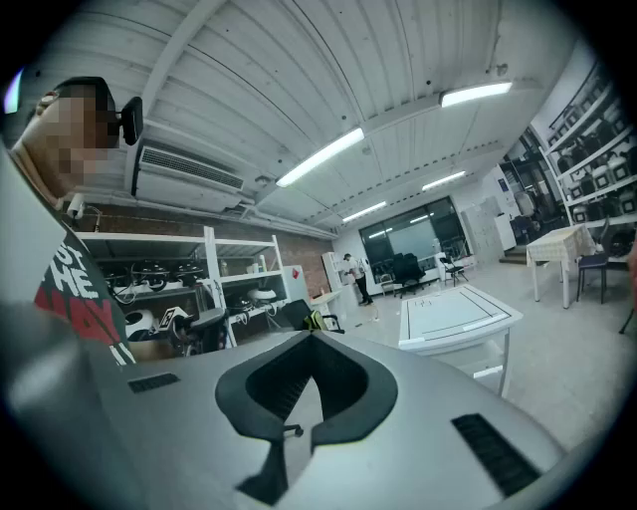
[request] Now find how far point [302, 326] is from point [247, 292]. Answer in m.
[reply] I get 1.05 m.
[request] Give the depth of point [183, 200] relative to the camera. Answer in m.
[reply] About 1.58 m from the camera.
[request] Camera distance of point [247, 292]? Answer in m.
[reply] It's roughly 2.25 m from the lens.
